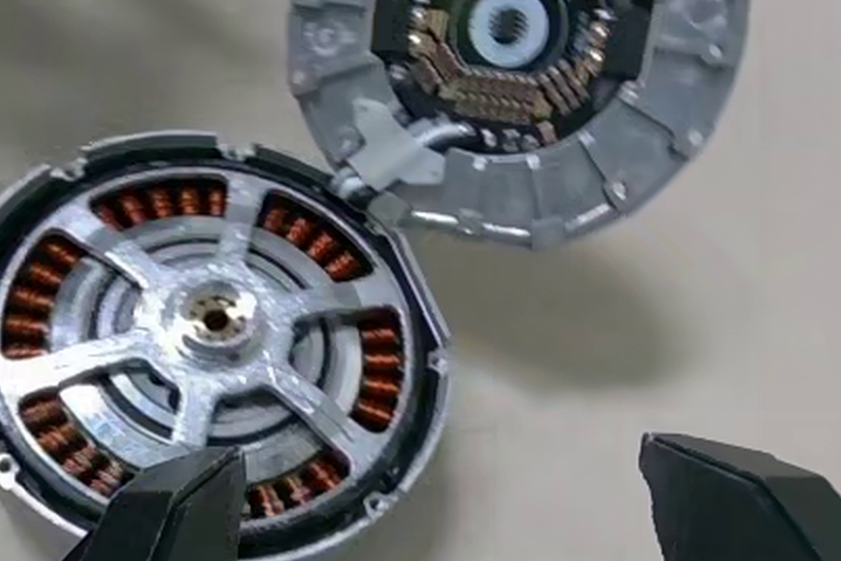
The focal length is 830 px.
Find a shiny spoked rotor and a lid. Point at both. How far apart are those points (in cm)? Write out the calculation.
Shiny spoked rotor: pixel (172, 295), depth ≈ 16.0 cm
Lid: pixel (514, 51), depth ≈ 17.0 cm
Difference across the image ≈ 8.6 cm
Depth difference = 17.0 − 16.0 = 1.0 cm
Total distance = √(difference across the image² + depth difference²) = √(8.6² + 1.0²) = 8.7 cm
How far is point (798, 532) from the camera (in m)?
0.073
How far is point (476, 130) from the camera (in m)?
0.175
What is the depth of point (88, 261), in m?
0.161
